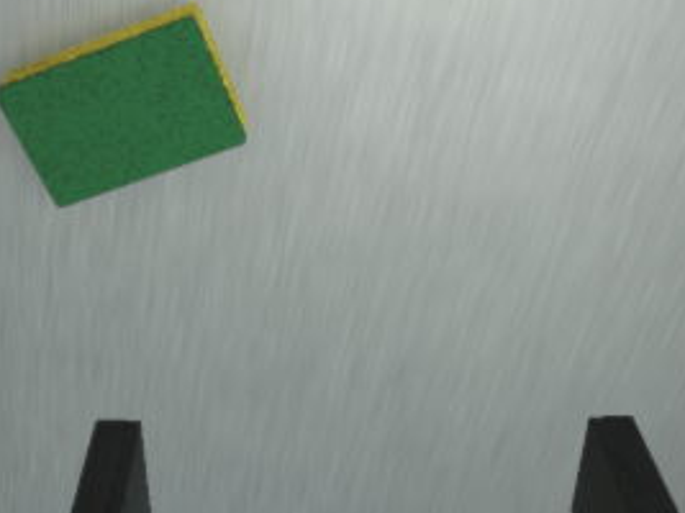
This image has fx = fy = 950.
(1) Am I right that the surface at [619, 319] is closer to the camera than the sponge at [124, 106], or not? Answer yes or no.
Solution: no
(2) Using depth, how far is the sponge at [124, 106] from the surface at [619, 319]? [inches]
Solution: roughly 11.0 in
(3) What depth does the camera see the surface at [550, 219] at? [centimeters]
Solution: roughly 47.6 cm
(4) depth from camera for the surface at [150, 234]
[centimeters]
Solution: roughly 46.3 cm
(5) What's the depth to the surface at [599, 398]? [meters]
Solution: roughly 0.538 m
